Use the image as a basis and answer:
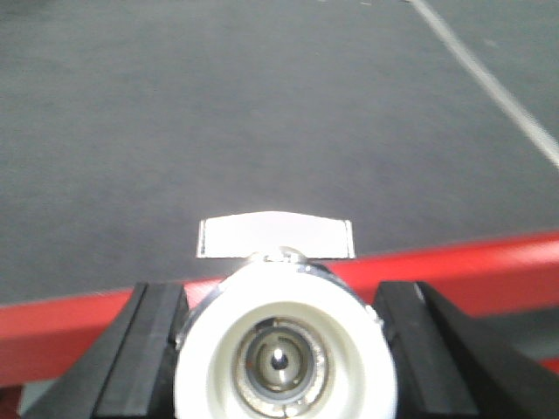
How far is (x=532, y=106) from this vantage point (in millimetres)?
652

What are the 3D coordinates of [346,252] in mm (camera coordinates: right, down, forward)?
(41, 35, 262)

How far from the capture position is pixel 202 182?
0.538 m

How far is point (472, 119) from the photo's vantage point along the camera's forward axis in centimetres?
63.0

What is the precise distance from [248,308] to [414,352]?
0.034 m

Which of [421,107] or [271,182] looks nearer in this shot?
[271,182]

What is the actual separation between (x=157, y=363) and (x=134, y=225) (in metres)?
0.427

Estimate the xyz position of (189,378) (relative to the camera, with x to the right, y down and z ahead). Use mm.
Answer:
(-17, 35, 82)

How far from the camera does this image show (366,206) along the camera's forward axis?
499 millimetres

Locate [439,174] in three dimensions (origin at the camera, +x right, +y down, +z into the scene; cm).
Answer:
(20.1, -2.7, 54.3)

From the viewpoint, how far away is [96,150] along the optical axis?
58.9 centimetres

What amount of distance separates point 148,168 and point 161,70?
0.871 feet

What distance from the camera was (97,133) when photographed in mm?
615

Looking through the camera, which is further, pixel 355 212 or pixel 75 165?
pixel 75 165

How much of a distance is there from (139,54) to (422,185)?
21.97 inches

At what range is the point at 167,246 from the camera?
46.3cm

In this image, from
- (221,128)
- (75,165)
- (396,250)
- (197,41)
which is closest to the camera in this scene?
(396,250)

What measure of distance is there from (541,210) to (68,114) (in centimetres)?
64.7

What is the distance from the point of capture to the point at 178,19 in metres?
0.900

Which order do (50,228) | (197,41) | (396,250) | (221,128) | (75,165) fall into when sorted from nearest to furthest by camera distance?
(396,250)
(50,228)
(75,165)
(221,128)
(197,41)

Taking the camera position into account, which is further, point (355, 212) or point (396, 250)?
point (355, 212)

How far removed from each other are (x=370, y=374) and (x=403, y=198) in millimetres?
448

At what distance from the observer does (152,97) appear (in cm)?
68.4
